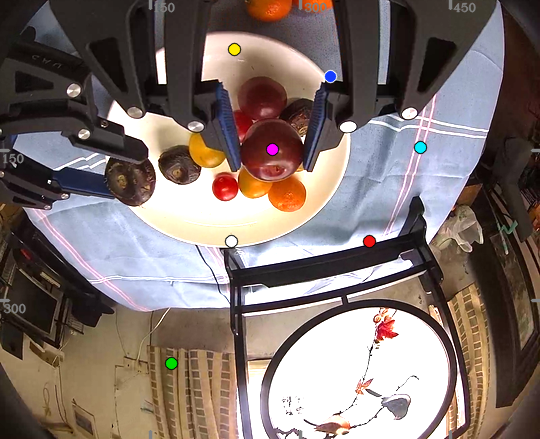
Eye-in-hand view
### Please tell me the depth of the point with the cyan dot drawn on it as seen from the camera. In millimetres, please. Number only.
221

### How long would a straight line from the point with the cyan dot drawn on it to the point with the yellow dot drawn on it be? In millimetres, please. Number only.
256

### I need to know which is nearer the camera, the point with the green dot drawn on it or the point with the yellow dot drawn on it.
point with the yellow dot drawn on it

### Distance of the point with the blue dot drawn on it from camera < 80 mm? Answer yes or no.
no

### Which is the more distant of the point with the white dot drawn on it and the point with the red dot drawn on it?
point with the red dot drawn on it

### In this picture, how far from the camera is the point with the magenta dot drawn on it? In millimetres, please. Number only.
106

